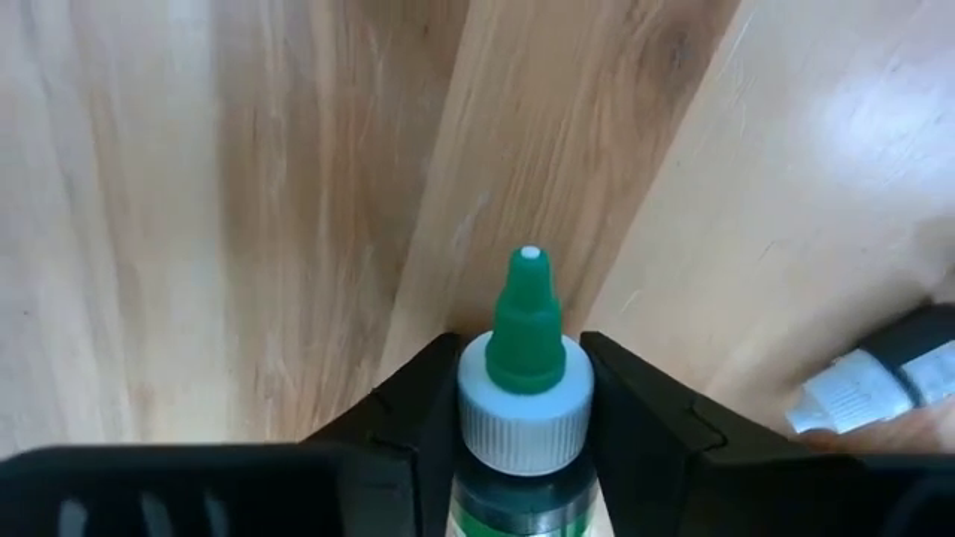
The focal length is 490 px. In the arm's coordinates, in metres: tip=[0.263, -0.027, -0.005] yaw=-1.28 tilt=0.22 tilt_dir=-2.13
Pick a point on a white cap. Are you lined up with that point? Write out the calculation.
White cap: pixel (854, 396)
Going straight down, the gripper lands at: (525, 357)
Gap right in the picture ≈ 0.082 m
Gap up in the picture ≈ -0.015 m
Picture right, in the arm's axes = (cos(yaw), sin(yaw)) = (cos(-1.28), sin(-1.28)) = (0.287, -0.958)
Picture up, in the arm's axes = (-sin(yaw), cos(yaw)) = (0.958, 0.287)
Move = gap right × picture right + gap up × picture up = 0.082 × (0.287, -0.958) + (-0.015) × (0.958, 0.287) = (0.009, -0.083) m
Target = tip + move = (0.263, -0.027) + (0.009, -0.083) = (0.272, -0.110) m
Length of the move = √(0.009² + (-0.083)²) = 0.083 m
Lined up (within 0.02 m)? 0.083 ≥ 0.02, so no
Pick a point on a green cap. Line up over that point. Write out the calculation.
Green cap: pixel (525, 345)
Going straight down, the gripper lands at: (525, 357)
Gap right in the picture ≈ -0.004 m
Gap up in the picture ≈ 0.018 m
Picture right, in the arm's axes = (cos(yaw), sin(yaw)) = (cos(-1.28), sin(-1.28)) = (0.287, -0.958)
Picture up, in the arm's axes = (-sin(yaw), cos(yaw)) = (0.958, 0.287)
Move = gap right × picture right + gap up × picture up = -0.004 × (0.287, -0.958) + 0.018 × (0.958, 0.287) = (0.016, 0.009) m
Target = tip + move = (0.263, -0.027) + (0.016, 0.009) = (0.279, -0.018) m
Length of the move = √(0.016² + 0.009²) = 0.018 m
Lined up before the move (within 0.02 m)? 0.018 < 0.02, so yes
